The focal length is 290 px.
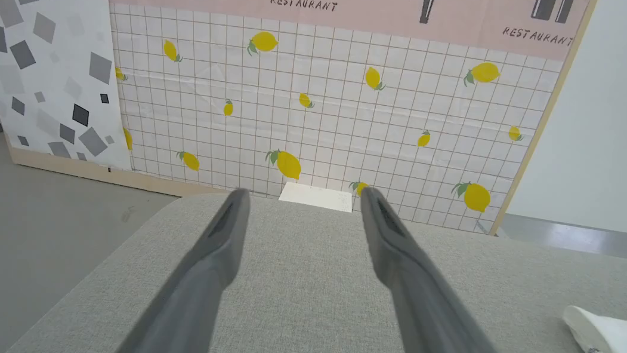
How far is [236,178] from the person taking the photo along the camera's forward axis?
0.99 metres

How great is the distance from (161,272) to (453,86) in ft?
2.67

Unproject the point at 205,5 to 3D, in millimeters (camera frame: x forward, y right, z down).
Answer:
(774, -294, -467)

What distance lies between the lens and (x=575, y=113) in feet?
3.17

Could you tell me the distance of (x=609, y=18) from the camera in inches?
33.41

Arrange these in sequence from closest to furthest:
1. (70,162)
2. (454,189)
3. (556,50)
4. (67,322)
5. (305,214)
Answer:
(67,322) < (305,214) < (556,50) < (454,189) < (70,162)

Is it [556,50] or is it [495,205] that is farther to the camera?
[495,205]

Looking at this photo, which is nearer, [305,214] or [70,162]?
[305,214]

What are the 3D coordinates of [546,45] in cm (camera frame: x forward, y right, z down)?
(74.5, 57.7, -32.5)

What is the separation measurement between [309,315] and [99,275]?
216 millimetres

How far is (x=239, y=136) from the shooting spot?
92.4cm

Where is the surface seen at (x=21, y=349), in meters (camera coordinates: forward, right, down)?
(0.199, -0.226, 0.135)

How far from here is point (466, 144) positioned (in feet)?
2.83

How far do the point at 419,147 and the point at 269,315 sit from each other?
747 millimetres

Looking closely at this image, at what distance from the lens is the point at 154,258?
30.7cm

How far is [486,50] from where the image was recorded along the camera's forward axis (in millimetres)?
763

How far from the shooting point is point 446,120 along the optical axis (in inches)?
33.15

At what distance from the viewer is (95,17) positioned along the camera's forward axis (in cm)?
80.2

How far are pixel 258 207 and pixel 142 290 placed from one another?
191mm

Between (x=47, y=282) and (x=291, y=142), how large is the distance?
2.426ft

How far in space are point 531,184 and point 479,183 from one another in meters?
0.33

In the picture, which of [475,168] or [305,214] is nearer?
[305,214]

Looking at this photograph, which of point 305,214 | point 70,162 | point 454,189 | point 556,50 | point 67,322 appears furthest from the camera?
point 70,162
